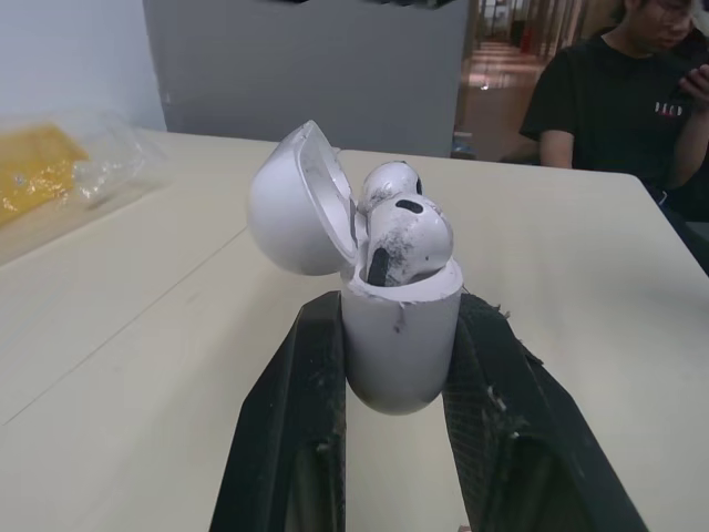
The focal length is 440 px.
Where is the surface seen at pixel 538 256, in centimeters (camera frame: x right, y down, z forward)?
(14.9, -0.8, 35.1)

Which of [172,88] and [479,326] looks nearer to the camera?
[479,326]

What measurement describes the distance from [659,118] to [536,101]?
0.281 metres

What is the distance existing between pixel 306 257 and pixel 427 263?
0.020 m

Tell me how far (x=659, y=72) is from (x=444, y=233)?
48.25 inches

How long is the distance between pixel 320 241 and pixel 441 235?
1.9 cm

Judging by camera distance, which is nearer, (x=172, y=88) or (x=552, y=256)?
(x=552, y=256)

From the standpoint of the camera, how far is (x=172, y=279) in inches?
13.20

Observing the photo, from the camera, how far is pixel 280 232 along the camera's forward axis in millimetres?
70

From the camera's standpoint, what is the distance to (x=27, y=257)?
36.7 centimetres

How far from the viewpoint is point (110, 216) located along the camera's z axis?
43.4 cm

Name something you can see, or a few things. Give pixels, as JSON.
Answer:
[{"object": "seated person", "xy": [620, 100]}]

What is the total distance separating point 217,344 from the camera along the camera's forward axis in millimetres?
272

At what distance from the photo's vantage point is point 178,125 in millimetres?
802

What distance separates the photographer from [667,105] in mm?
1007

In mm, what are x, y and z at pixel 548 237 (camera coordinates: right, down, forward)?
(170, -25, 380)

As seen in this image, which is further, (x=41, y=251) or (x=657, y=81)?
(x=657, y=81)

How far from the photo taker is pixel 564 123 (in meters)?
1.068
